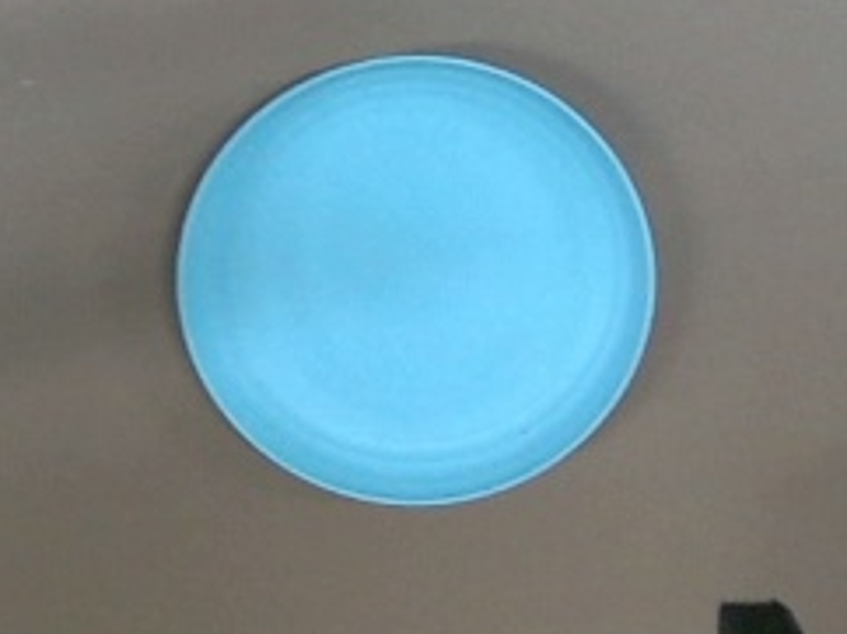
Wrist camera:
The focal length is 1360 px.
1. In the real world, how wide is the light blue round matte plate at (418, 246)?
I'd say 20.2 centimetres.
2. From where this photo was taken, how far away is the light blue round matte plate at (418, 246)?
Depth: 58.9 centimetres.
